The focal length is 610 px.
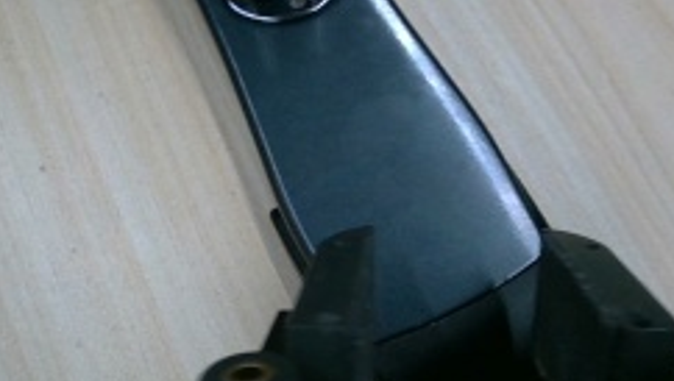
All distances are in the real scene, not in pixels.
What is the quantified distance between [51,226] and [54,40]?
0.048 m

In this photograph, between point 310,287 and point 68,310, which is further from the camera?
point 68,310

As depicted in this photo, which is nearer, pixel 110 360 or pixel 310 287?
pixel 310 287

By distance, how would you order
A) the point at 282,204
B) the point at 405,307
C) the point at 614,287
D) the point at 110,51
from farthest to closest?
the point at 110,51, the point at 282,204, the point at 405,307, the point at 614,287

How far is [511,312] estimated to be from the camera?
99 millimetres

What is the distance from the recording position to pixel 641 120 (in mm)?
145

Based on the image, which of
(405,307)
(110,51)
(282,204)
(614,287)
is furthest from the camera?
(110,51)

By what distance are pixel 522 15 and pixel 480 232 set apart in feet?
0.237

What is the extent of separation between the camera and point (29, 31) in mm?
160

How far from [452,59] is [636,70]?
0.156ft

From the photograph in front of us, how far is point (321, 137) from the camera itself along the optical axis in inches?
5.25

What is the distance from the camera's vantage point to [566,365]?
0.257 feet

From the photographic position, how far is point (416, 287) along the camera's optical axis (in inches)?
4.01

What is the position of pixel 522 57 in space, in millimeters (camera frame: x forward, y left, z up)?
(153, -47, 34)

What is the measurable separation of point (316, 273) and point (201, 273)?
0.058 m

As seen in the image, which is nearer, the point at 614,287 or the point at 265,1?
the point at 614,287

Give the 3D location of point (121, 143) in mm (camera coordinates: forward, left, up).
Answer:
(148, 49, 11)

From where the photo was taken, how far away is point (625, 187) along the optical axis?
13.9 centimetres

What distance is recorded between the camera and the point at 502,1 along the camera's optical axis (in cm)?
15.9

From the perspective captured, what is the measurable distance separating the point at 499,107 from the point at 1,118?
11.8 cm

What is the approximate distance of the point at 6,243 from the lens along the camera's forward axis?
140mm

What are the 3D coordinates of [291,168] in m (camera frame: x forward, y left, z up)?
(0.132, 0.009, 0.004)
